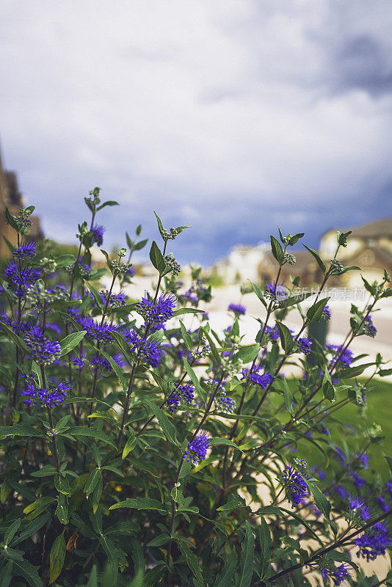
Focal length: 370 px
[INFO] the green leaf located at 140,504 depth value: 36.4 cm
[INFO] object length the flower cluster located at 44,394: 4.7 cm
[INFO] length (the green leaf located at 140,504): 5.2 cm
